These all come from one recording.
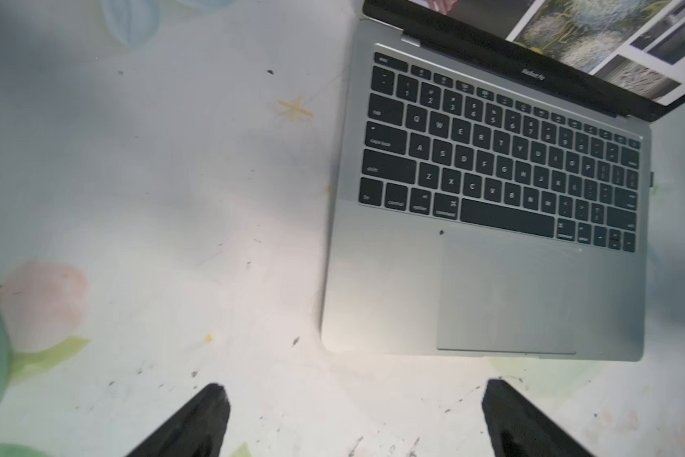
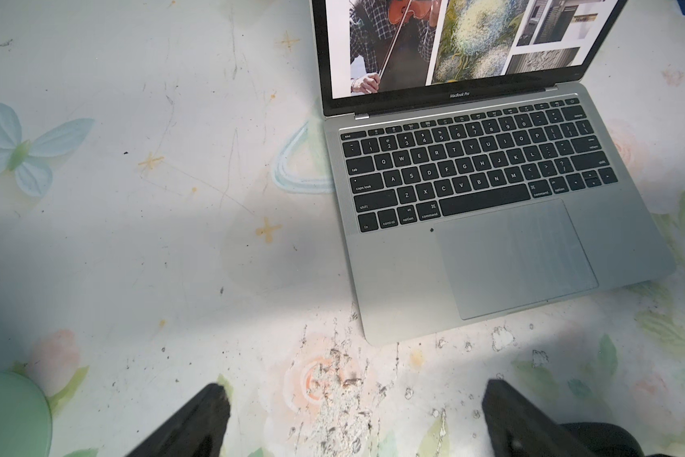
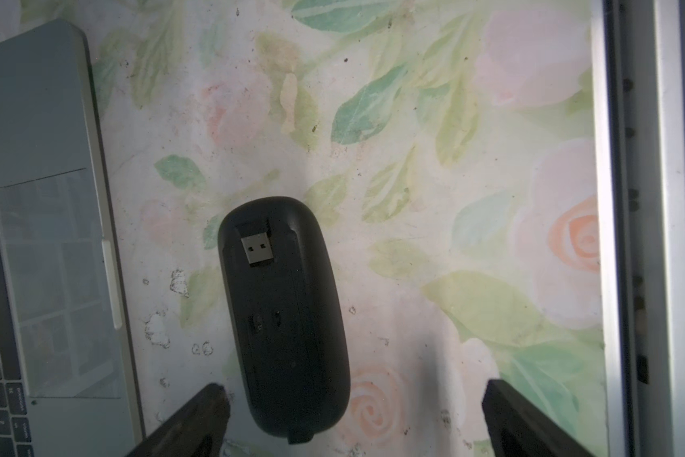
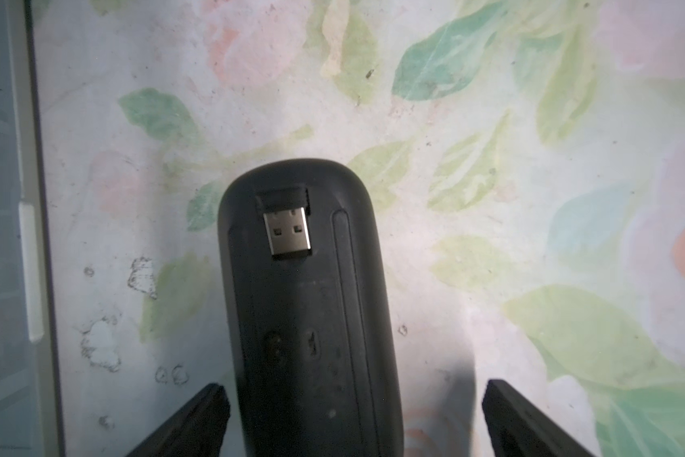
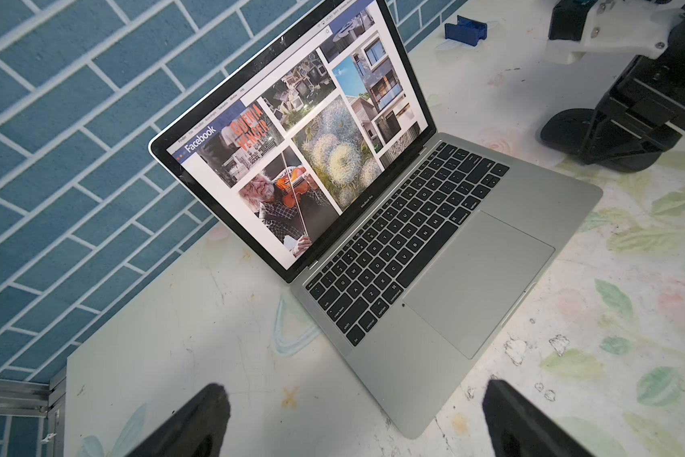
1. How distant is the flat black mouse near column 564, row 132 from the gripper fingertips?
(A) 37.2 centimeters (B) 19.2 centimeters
A
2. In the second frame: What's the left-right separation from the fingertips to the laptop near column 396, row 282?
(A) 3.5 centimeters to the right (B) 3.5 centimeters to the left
A
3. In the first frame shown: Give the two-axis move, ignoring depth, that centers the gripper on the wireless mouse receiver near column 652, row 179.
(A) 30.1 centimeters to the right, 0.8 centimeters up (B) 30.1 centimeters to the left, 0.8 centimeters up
A
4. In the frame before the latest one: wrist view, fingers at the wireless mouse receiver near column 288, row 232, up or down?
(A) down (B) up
B
